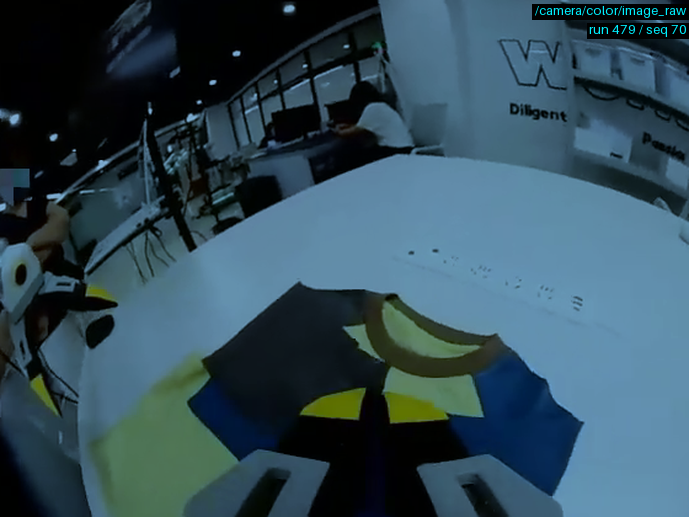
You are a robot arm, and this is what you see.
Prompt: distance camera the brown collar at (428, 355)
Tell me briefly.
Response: Close to 8.0 in.

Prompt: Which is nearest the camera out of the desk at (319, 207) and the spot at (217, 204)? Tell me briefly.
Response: The desk at (319, 207), I think.

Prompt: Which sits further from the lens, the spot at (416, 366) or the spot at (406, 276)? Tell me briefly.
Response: Probably the spot at (406, 276).

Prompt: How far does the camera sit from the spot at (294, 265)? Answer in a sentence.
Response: It's roughly 15.4 in from the lens.

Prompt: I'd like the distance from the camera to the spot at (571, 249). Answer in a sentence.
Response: The camera is 10.8 in from the spot at (571, 249).

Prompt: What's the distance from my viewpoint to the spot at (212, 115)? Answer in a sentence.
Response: The depth is 197.3 in.

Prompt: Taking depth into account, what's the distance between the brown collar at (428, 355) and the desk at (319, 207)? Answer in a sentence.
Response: The distance is about 18.2 in.

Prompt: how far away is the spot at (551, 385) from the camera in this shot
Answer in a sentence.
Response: The camera is 5.6 in from the spot at (551, 385).

